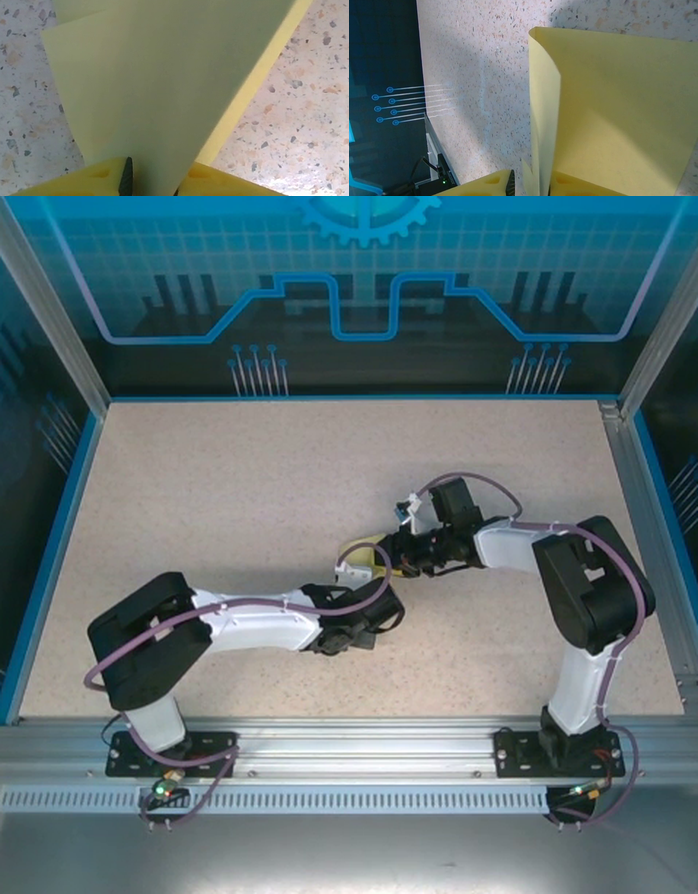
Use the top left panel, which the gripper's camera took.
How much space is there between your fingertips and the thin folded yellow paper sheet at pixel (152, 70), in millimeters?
33mm.

